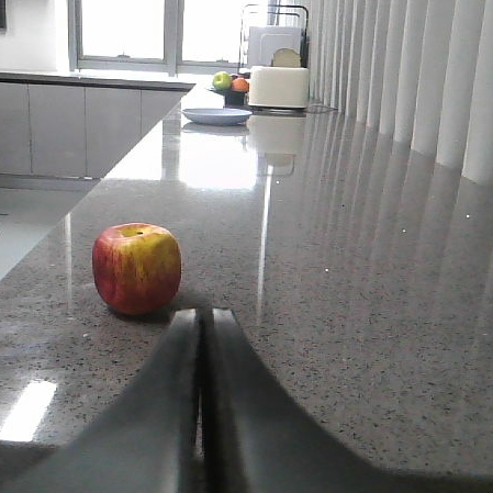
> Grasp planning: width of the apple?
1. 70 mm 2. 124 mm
1. 70 mm
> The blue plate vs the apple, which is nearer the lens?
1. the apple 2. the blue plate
1. the apple
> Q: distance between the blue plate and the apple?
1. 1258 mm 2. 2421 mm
1. 1258 mm
